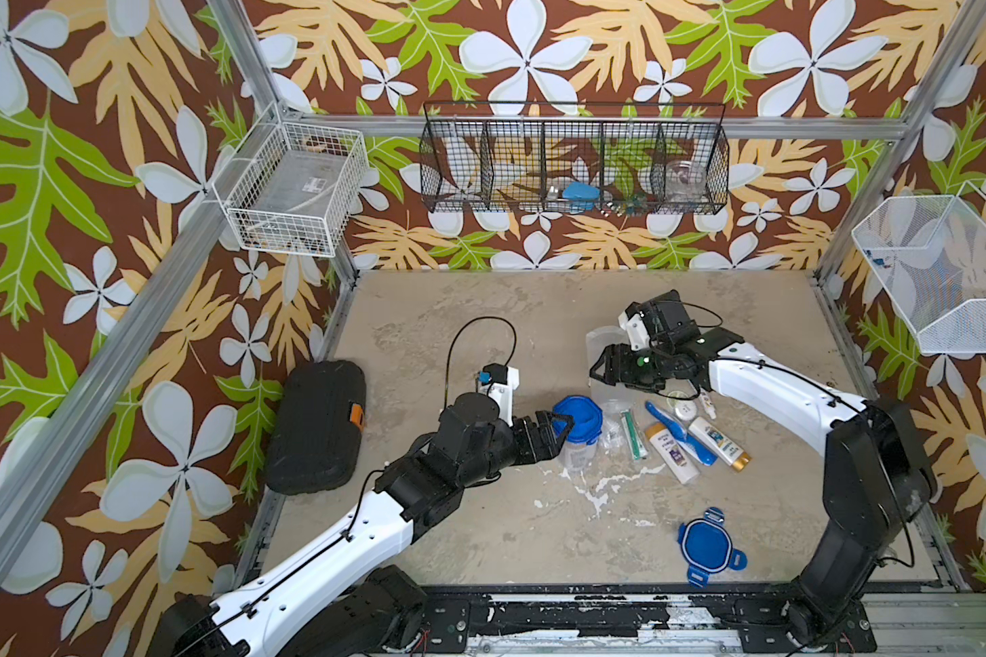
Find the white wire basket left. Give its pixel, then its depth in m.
(293, 188), 0.868 m
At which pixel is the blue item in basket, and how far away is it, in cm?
(580, 195), 96.1 cm
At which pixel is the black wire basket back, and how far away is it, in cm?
(544, 158), 98.8 cm
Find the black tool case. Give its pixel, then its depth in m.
(316, 426), 0.902 m
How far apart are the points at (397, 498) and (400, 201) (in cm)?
74.8
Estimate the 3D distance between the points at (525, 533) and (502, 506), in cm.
6.3
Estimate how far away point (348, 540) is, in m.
0.499
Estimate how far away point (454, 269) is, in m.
1.269
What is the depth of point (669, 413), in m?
0.978
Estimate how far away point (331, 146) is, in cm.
94.9
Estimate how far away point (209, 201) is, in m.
0.752
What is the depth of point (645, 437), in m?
0.944
